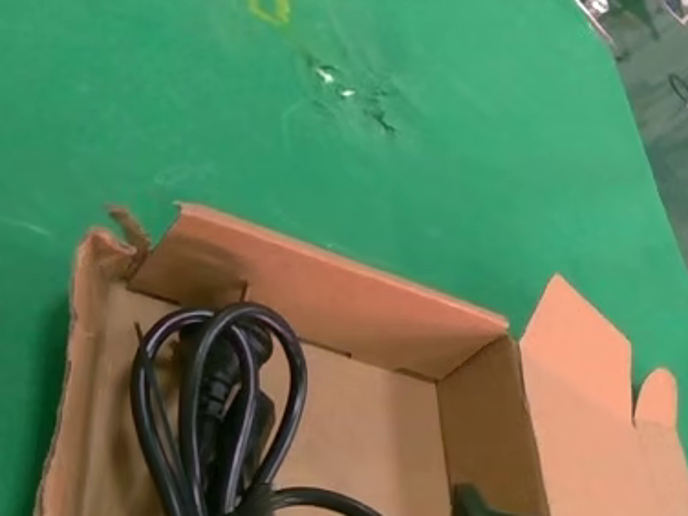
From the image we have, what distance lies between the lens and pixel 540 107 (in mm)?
620

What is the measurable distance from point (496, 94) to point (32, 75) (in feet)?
1.242

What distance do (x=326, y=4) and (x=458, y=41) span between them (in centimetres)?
14.2

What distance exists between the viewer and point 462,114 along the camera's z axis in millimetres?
531

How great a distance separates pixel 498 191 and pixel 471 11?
7.96 inches

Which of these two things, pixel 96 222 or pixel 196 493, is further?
pixel 96 222

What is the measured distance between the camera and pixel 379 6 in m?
0.532

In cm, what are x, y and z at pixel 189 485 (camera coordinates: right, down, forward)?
(-5.1, 7.4, 23.3)

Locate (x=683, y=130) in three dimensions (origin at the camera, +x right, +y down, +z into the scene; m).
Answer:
(1.616, -0.607, 3.453)

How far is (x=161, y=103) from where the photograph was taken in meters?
0.354

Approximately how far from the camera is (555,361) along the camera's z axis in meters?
0.378

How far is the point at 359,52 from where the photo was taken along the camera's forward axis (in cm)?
48.7

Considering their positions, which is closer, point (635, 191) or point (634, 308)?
point (634, 308)

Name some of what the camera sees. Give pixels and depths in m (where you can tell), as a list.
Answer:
- box (332, 302): 0.313 m
- cord (209, 397)

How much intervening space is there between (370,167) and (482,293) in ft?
0.337

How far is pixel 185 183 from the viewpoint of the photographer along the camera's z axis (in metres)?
0.339

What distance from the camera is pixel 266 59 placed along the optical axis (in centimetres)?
42.1

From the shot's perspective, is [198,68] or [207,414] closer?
[207,414]
